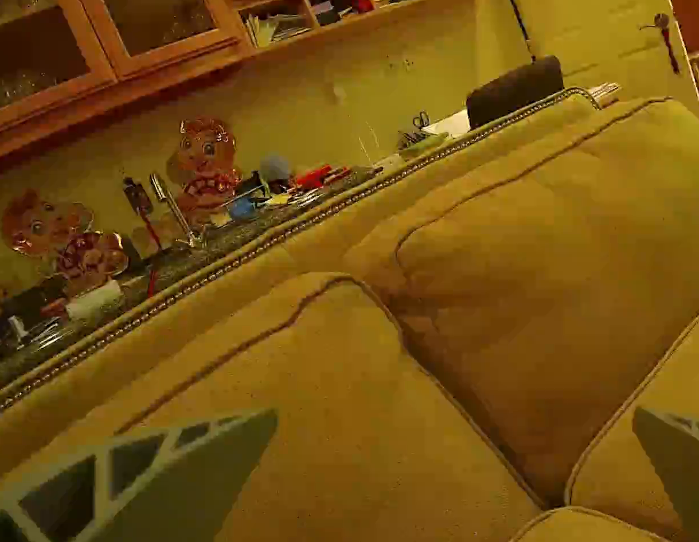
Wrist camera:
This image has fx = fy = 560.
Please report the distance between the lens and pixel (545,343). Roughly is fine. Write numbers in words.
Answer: Two feet.
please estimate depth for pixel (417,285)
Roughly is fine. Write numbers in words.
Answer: Two feet.
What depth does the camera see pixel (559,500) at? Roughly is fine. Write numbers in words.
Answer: Two feet.
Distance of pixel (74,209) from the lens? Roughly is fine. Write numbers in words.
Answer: Six feet.
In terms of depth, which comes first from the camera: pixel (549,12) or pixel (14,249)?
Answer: Pixel (14,249).
